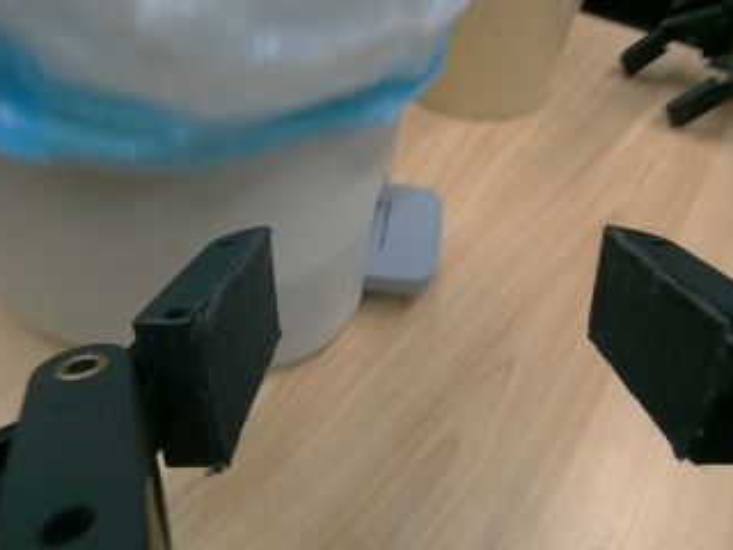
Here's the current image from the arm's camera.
how far apart the bin @ (88,241) and pixel (509,147)
In centimeters, please. Roughly is fine. Number only.
=> 29
What's the length of the vector from pixel (269,67) to pixel (431,505) in centimeters? Roughly is fine. Number only.
=> 16
the depth at pixel (509,147) in centimeters? Roughly is fine. Number only.
=> 36
Which object, the bin @ (88,241) or pixel (601,468), has more distance to the camera?
=> pixel (601,468)
For this image, determine the depth of pixel (649,44). In centimeters, please. Roughly is fine. Number only.
=> 42
Can you tell how much farther the camera is from pixel (692,239) than from pixel (269,67) in centimeters? Roughly is fine. Number only.
=> 19
How far does the camera sit from pixel (431,505) in centimeters? Roughly is fine. Number only.
=> 19
